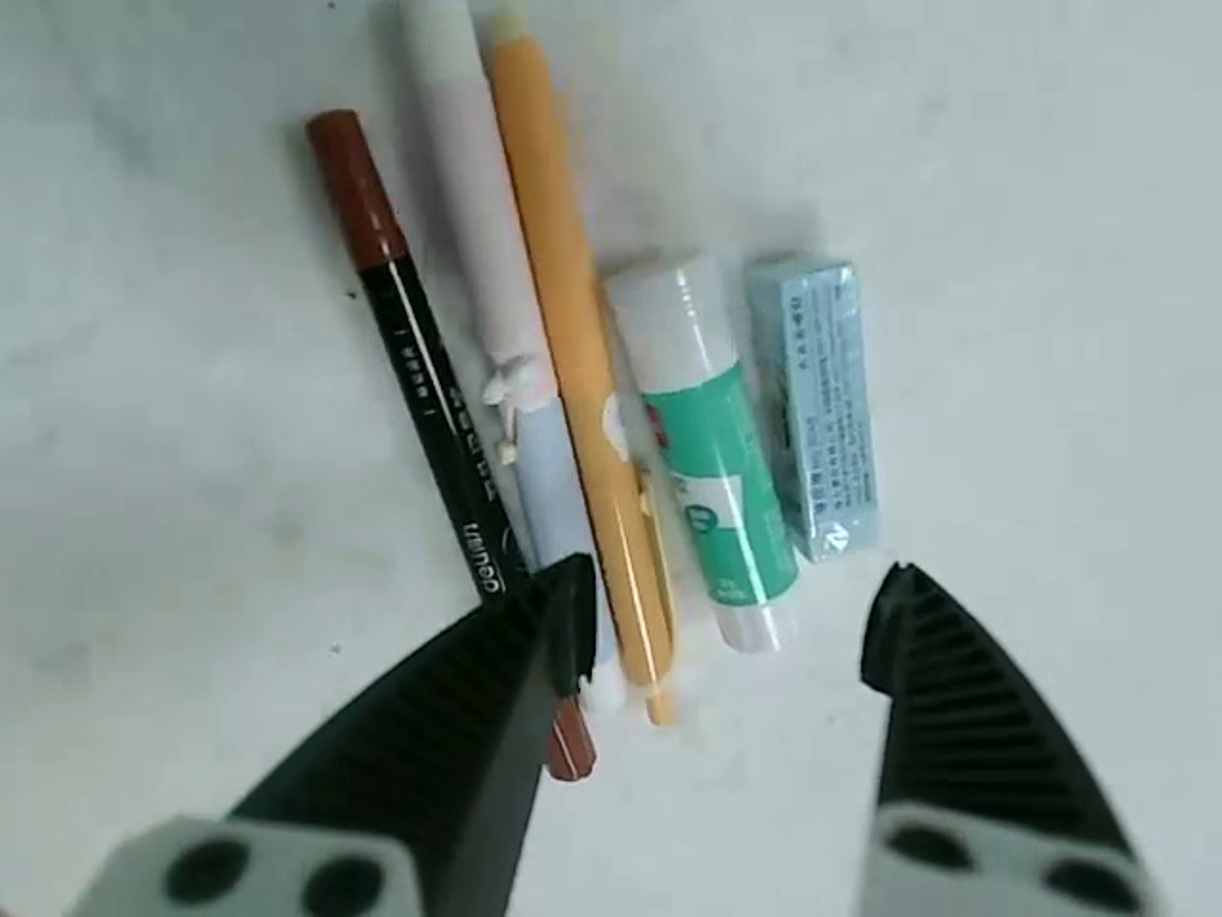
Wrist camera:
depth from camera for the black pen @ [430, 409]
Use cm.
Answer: About 16.1 centimetres.
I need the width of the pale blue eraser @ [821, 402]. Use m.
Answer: About 0.018 metres.
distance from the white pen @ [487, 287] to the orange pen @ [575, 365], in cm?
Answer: About 2.2 centimetres.
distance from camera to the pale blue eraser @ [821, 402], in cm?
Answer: About 17.0 centimetres.
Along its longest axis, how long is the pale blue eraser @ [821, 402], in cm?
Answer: About 6.5 centimetres.
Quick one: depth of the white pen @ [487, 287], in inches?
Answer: About 6.3 inches.
